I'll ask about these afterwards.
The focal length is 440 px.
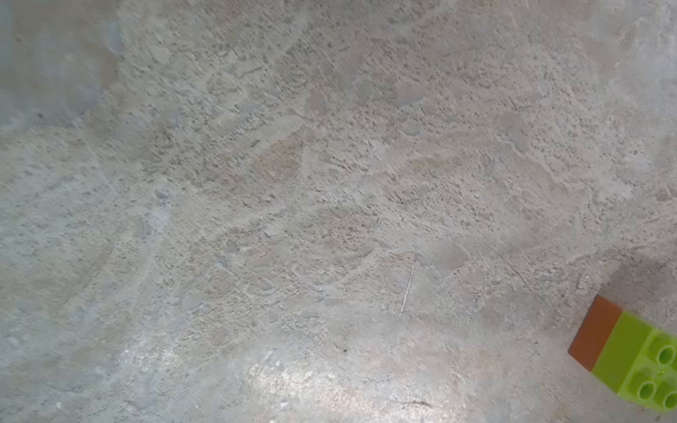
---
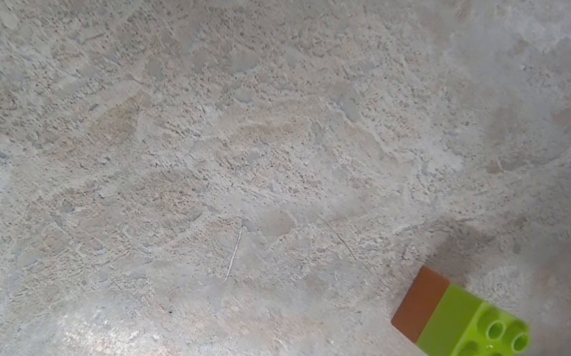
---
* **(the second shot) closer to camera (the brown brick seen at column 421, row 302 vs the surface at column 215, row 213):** surface at column 215, row 213
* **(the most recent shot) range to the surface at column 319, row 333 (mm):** 205
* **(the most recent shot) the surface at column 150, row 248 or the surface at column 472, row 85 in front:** surface at column 150, row 248
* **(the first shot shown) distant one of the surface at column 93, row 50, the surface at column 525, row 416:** surface at column 525, row 416
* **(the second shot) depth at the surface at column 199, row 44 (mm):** 161
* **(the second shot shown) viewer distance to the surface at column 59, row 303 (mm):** 159
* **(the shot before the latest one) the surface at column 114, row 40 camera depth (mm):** 158
